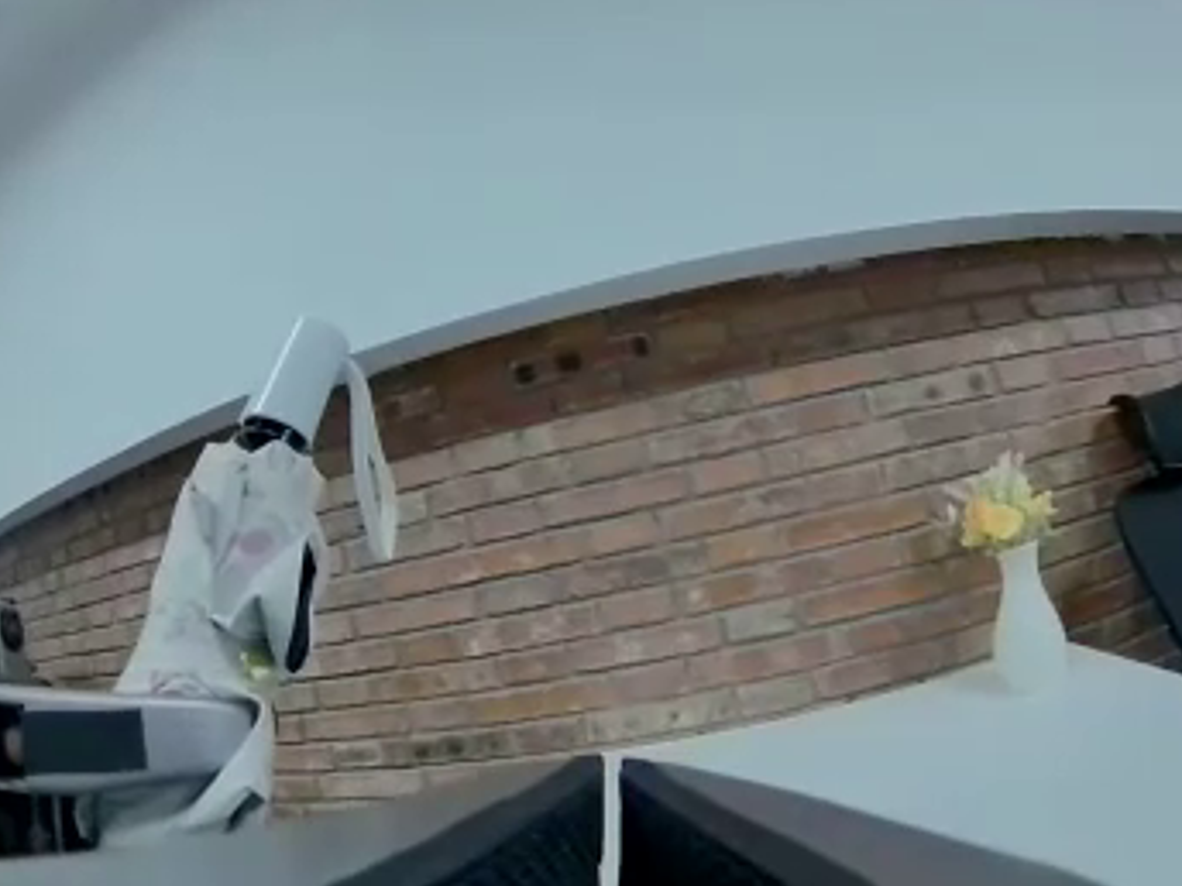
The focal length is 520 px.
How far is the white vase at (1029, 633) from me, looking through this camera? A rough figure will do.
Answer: about 57 centimeters
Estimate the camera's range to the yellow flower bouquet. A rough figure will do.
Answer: about 56 centimeters
